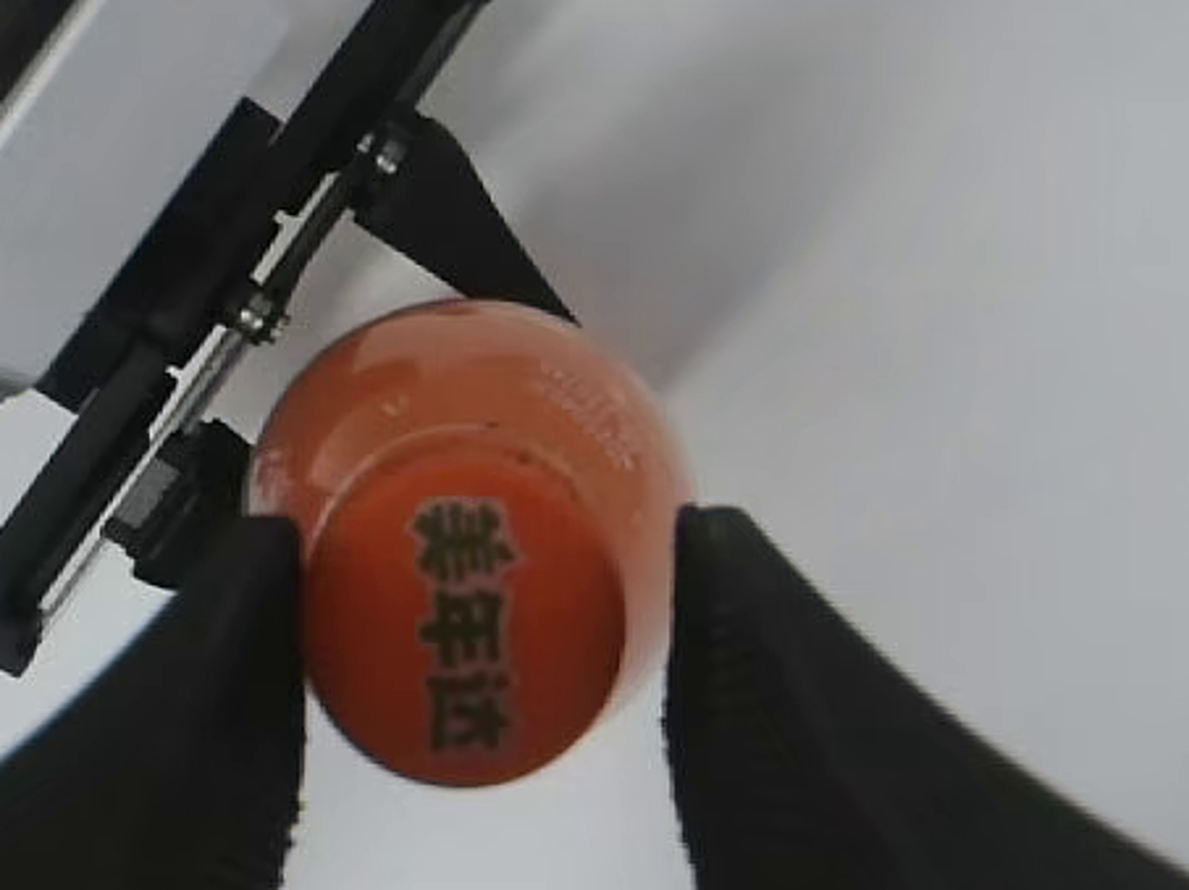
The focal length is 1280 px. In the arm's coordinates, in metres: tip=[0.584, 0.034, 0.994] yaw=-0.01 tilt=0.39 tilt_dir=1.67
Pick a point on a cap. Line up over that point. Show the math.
Cap: at (476, 628)
Going straight down, the gripper lands at: (492, 613)
Gap right in the picture ≈ -0.001 m
Gap up in the picture ≈ 0.000 m
Picture right, in the arm's axes = (cos(yaw), sin(yaw)) = (cos(-0.01), sin(-0.01)) = (1.000, -0.010)
Picture up, in the arm's axes = (-sin(yaw), cos(yaw)) = (0.010, 1.000)
Move = gap right · picture right + gap up · picture up = -0.001 · (1.000, -0.010) + 0.000 · (0.010, 1.000) = (-0.001, 0.000) m
Goal = tip + move = (0.584, 0.034) + (-0.001, 0.000) = (0.583, 0.034) m
Distance to move = √((-0.001)² + 0.000²) = 0.001 m
Lined up already (within 0.02 m)? 0.001 < 0.02, so yes
